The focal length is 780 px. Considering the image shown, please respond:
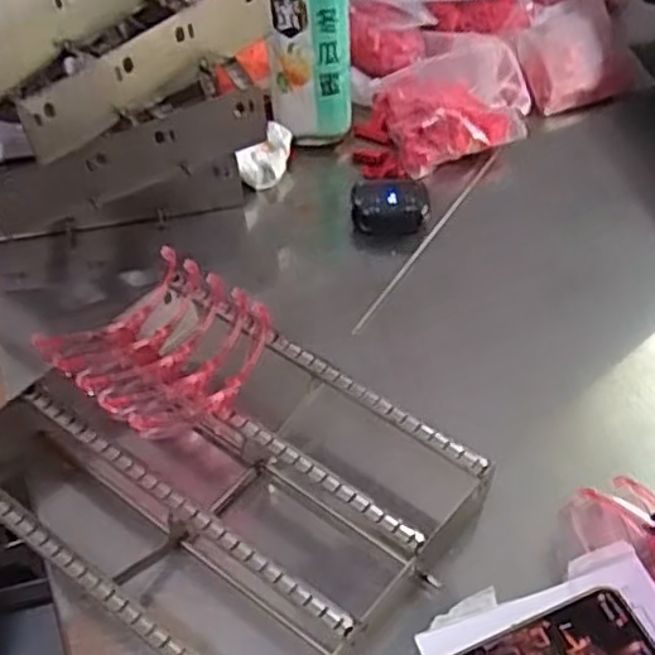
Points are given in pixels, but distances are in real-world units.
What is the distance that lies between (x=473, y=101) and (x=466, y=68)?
7.6 cm

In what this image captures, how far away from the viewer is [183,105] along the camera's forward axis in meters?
0.730

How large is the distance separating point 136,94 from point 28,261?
212 millimetres

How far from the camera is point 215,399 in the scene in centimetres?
54.1

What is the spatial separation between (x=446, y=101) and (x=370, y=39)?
0.126 meters

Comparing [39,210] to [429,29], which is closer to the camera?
[39,210]

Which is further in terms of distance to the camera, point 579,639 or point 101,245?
point 101,245

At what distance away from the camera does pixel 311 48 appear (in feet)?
2.577

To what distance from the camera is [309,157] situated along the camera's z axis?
881 mm

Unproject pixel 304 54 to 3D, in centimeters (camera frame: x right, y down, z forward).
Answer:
(-2.0, -24.4, 79.3)

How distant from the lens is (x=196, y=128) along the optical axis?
73.5 centimetres

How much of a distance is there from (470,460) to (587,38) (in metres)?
0.585

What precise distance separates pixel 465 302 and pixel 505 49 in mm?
327

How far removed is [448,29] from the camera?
36.25 inches

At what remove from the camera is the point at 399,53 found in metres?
0.909

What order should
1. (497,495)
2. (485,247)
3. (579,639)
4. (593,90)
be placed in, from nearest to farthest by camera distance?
(579,639)
(497,495)
(485,247)
(593,90)

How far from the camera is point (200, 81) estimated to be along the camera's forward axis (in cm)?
73.2

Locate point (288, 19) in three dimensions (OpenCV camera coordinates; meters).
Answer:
(-0.034, -0.265, 0.768)

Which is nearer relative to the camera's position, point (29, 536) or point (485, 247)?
point (29, 536)

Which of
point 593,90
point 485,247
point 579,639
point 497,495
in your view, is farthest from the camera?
point 593,90

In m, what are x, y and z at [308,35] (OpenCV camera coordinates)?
(-0.017, -0.255, 0.778)

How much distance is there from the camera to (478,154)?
845 mm

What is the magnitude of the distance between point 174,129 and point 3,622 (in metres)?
1.001
